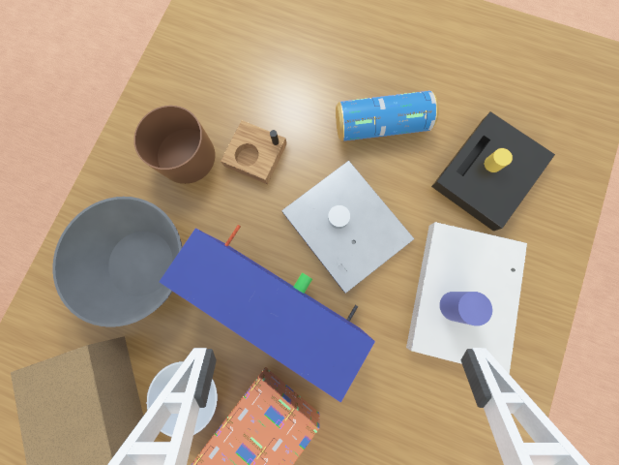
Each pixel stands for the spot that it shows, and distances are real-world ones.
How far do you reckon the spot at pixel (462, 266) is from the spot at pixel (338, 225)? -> 0.170m
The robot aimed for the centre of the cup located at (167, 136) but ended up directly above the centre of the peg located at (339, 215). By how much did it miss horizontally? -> 0.243m
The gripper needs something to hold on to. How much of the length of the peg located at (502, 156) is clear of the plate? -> 0.025m
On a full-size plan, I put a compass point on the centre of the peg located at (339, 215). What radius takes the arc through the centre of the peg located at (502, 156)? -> 0.224m
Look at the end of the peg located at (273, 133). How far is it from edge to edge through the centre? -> 0.010m
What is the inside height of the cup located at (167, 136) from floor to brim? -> 0.057m
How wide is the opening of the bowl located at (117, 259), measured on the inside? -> 0.155m
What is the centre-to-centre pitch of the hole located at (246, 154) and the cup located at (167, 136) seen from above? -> 0.094m
